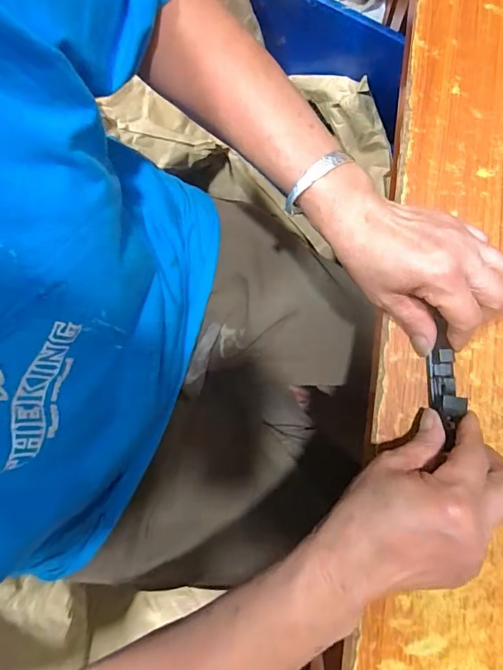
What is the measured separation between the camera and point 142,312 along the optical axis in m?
0.348

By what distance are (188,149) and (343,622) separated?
55.4 centimetres

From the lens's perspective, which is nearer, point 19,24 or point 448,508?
point 19,24

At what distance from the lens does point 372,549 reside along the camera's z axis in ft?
0.834

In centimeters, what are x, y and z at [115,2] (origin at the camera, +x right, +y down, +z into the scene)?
(-7.6, -19.4, 24.2)

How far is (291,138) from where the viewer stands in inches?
11.06

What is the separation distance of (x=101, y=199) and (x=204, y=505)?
0.985ft

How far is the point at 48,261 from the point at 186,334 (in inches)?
6.89

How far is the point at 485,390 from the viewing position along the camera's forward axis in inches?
12.59

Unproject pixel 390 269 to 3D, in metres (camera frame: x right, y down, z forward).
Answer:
(0.094, -0.045, 0.271)

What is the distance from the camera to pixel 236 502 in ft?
1.499

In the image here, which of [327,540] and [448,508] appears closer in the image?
[448,508]

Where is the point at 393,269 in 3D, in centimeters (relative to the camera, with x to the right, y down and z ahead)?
(9.6, -4.5, 27.0)

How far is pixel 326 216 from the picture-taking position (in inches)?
11.31

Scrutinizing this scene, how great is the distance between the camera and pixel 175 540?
17.21 inches

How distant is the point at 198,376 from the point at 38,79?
29.6 centimetres

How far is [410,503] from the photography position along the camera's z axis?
248mm

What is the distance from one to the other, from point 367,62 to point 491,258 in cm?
62.9

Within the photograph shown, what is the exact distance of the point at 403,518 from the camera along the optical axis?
248 millimetres

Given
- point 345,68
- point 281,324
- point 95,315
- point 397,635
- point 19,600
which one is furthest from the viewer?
point 345,68

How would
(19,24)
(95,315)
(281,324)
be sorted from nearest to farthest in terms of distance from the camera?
(19,24) → (95,315) → (281,324)

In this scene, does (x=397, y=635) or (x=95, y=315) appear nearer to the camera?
(x=95, y=315)

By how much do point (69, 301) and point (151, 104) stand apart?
0.608m
